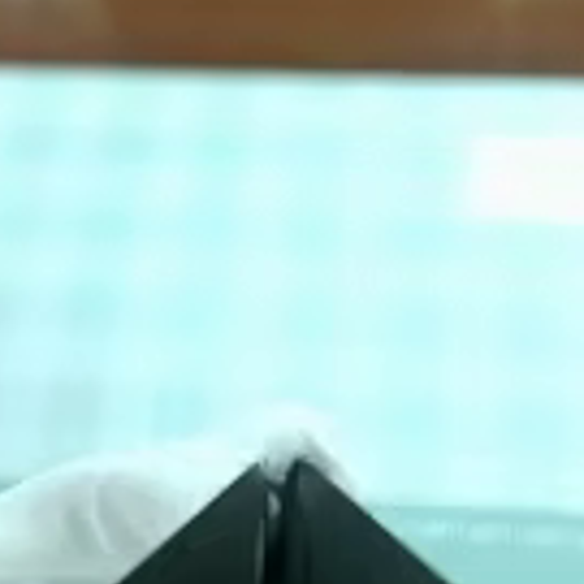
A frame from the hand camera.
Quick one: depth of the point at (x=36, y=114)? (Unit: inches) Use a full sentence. The camera sees the point at (x=36, y=114) at a depth of 31.5in.
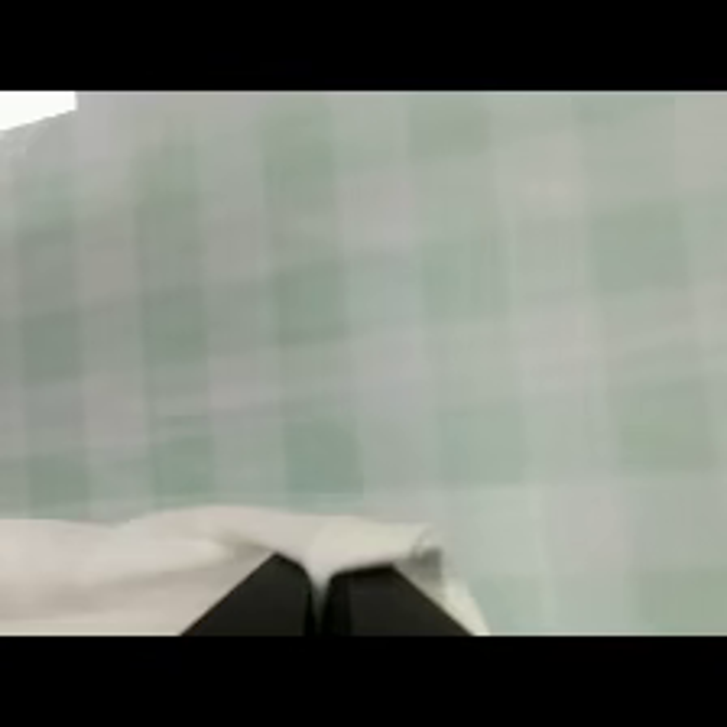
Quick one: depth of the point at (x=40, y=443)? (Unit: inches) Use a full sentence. The camera sees the point at (x=40, y=443) at a depth of 16.8in.
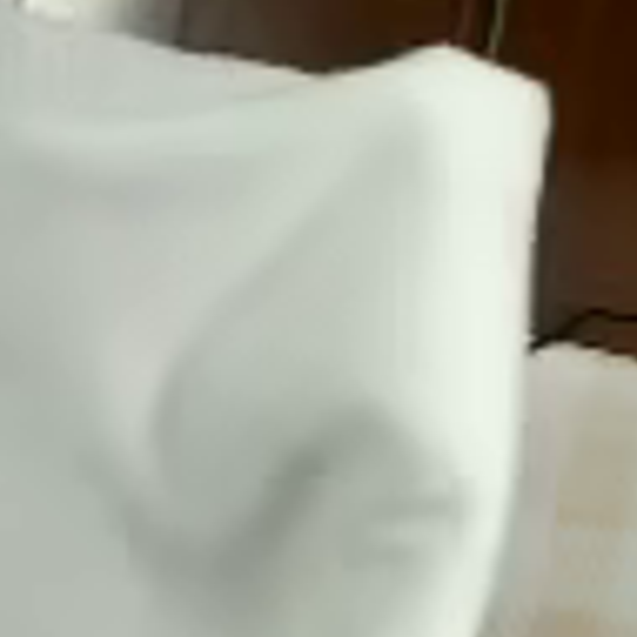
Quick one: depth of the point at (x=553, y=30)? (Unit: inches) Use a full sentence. The camera sees the point at (x=553, y=30) at a depth of 65.6in.
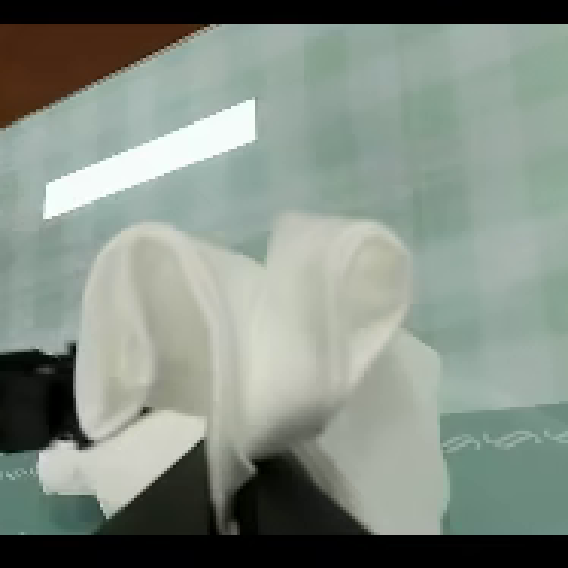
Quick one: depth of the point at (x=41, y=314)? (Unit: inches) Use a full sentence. The camera sees the point at (x=41, y=314) at a depth of 26.6in.
